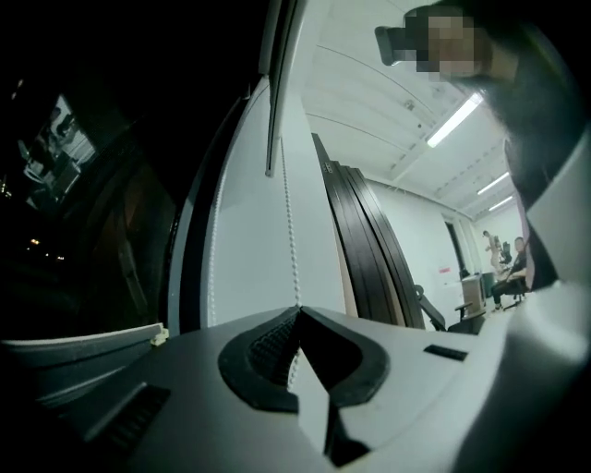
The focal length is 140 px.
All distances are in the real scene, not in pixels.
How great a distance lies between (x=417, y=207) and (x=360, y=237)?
9.940 ft

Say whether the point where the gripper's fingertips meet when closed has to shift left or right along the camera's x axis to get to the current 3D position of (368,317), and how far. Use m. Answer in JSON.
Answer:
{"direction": "right", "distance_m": 0.181}

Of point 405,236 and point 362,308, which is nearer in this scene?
point 362,308

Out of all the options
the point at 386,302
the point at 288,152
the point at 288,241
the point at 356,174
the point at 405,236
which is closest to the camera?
the point at 288,241

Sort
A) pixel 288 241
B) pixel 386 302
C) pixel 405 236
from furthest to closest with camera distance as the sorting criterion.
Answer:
pixel 405 236 → pixel 386 302 → pixel 288 241

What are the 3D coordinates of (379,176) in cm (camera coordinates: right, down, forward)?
(145.7, -105.3, 211.8)

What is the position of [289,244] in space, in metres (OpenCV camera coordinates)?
(-0.014, 0.015, 0.271)

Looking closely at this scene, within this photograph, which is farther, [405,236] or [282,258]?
[405,236]

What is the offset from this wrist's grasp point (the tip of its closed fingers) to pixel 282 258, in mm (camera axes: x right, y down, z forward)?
(-36, -13, 147)

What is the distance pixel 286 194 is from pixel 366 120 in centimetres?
192.2

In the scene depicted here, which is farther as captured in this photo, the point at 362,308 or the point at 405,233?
the point at 405,233

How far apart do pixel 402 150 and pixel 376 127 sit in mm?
683

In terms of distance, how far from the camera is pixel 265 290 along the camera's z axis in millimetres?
226

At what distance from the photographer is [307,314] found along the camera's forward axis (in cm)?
9.2

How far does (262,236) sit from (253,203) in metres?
0.074

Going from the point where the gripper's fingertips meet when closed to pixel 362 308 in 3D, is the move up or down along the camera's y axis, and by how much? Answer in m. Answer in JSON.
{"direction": "down", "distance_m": 0.131}

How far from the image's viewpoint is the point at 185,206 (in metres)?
0.177

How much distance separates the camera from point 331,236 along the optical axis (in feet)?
0.970

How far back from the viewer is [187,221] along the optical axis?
7.36 inches

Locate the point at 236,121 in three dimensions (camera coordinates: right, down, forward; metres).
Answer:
(-0.182, -0.350, 0.330)

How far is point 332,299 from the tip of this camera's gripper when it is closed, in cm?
16.2

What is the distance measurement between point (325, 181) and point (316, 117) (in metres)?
1.531

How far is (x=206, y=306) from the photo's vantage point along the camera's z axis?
0.606 ft

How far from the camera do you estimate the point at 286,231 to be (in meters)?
0.279

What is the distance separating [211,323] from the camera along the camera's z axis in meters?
0.182

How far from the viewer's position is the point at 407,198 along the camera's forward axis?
2.394 m

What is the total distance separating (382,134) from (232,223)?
227.0 centimetres
